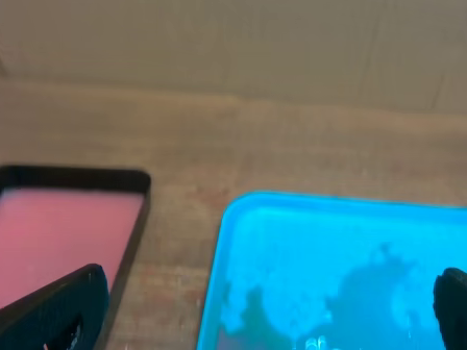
The forward distance from the fingertips along the gripper's pointing direction to the teal tray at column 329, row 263 is 8.1 inches.
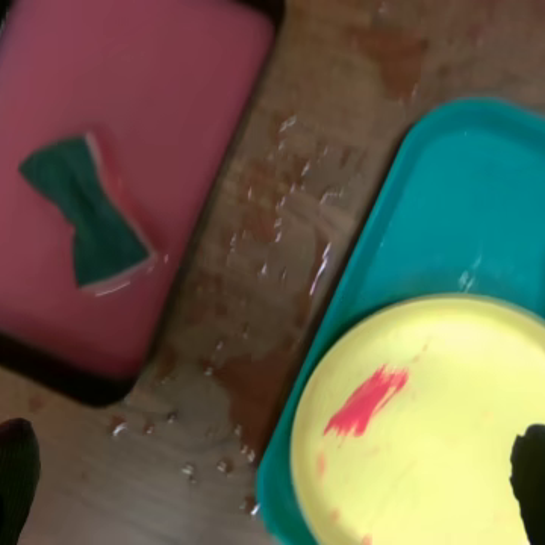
The forward distance from the fingertips along the gripper's pointing direction to the teal tray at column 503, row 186 is 8.8 inches.
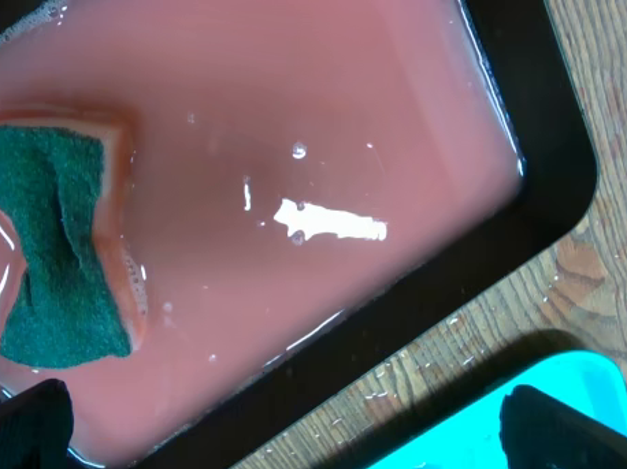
The forward distance from the fingertips along the gripper's pointing direction to the sponge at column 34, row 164 is 2.8 inches.
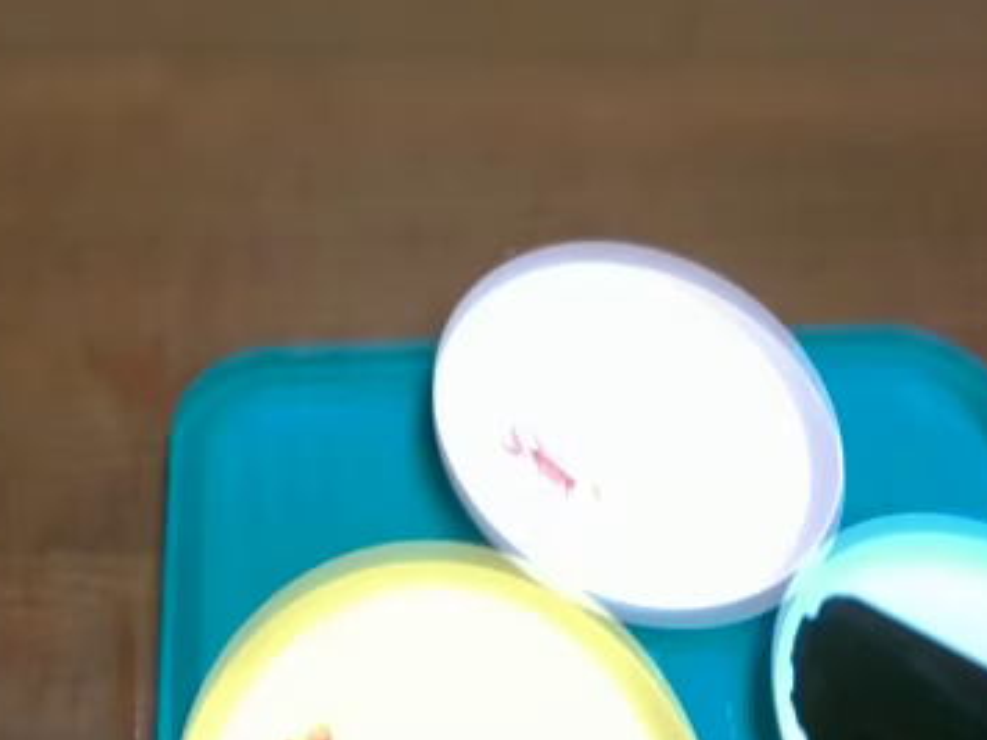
The forward distance from the fingertips along the gripper's pointing direction to the teal tray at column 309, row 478 is 10.2 inches.
